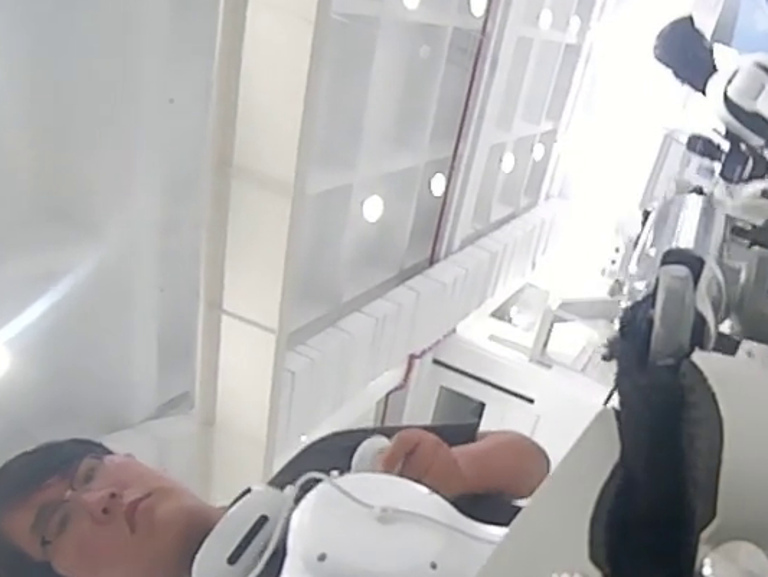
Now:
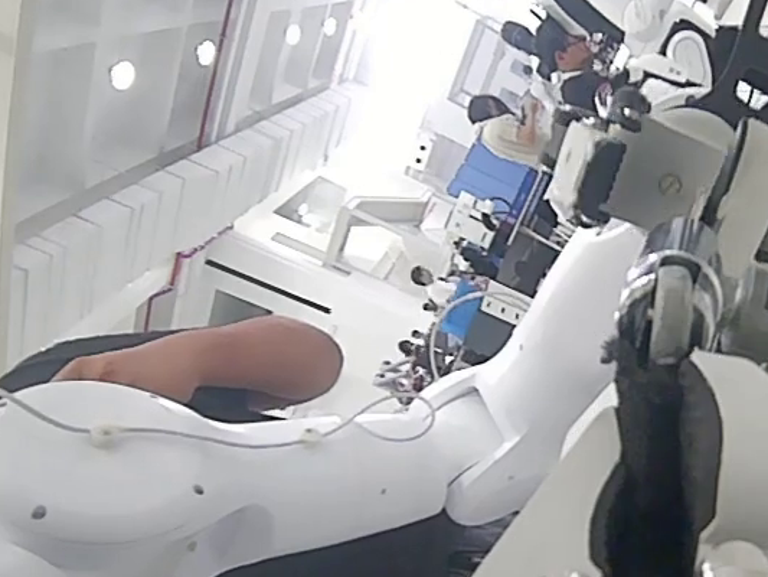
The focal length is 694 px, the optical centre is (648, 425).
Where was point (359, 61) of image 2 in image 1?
[562, 179]
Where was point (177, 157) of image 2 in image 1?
[414, 273]
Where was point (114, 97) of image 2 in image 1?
[365, 226]
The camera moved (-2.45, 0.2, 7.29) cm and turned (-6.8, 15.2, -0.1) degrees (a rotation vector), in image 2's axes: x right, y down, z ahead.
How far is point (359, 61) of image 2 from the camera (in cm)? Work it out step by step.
In image 1: (562, 179)
Lens distortion: too large to triangulate
Estimated depth ≈ 604.6 cm
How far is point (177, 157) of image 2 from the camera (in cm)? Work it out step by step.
In image 1: (414, 273)
Lens distortion: too large to triangulate
Estimated depth ≈ 545.4 cm
